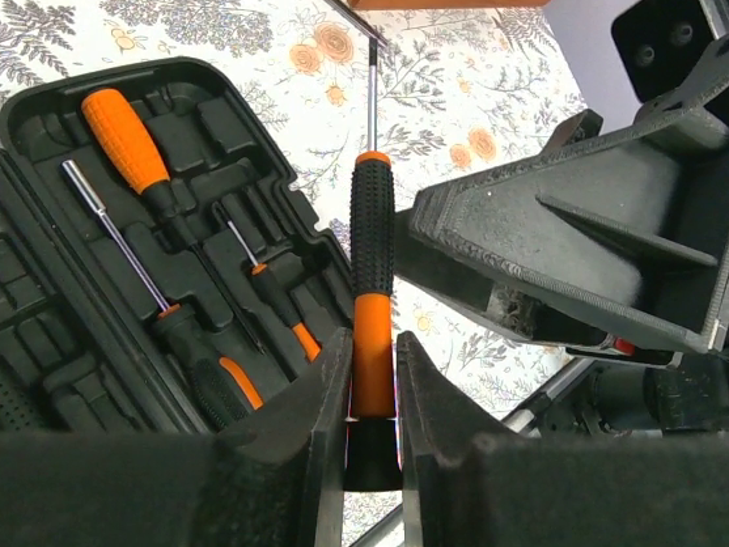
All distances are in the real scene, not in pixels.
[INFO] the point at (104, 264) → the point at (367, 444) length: 22.9 centimeters
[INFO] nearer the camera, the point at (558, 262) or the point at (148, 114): the point at (558, 262)
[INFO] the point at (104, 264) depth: 28.7 centimeters
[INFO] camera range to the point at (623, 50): 21.5 centimeters
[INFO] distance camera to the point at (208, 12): 39.7 centimeters
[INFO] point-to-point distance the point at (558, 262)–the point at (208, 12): 37.3 centimeters
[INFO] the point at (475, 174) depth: 12.6 centimeters
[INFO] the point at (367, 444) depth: 11.5 centimeters
